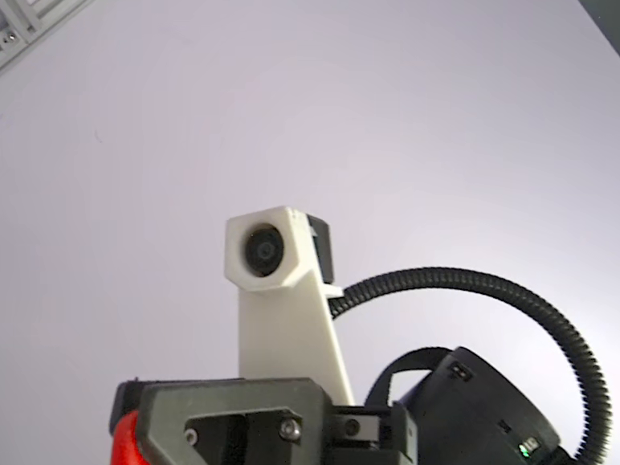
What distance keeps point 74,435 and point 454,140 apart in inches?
23.37

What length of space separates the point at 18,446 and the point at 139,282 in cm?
26.6

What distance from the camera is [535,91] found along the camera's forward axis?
0.765 meters

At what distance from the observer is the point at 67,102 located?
0.675 m

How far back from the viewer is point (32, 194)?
2.161ft

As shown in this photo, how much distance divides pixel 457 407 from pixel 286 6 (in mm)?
585

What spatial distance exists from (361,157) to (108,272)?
0.348m

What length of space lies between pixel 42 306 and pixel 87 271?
77mm

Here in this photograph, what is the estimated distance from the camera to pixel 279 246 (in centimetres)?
24.0

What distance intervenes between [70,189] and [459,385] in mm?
564

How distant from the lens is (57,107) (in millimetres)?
673

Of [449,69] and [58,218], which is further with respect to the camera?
[449,69]

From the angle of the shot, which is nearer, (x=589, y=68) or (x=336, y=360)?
(x=336, y=360)

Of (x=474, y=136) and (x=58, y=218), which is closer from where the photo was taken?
(x=58, y=218)

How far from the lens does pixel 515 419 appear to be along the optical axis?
257 millimetres

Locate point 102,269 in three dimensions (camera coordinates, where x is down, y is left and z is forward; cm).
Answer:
(4.4, 27.0, 66.7)

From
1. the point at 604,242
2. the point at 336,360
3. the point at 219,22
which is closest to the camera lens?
the point at 336,360

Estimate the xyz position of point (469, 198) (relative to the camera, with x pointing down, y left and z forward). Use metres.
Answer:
(-0.034, -0.180, 0.745)

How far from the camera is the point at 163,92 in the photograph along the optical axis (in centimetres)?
69.6

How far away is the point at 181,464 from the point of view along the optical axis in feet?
0.478

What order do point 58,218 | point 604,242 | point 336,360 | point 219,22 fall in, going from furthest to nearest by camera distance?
point 604,242 → point 219,22 → point 58,218 → point 336,360

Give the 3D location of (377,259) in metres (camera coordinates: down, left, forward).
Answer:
(0.034, -0.075, 0.724)

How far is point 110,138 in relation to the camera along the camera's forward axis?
0.681 m
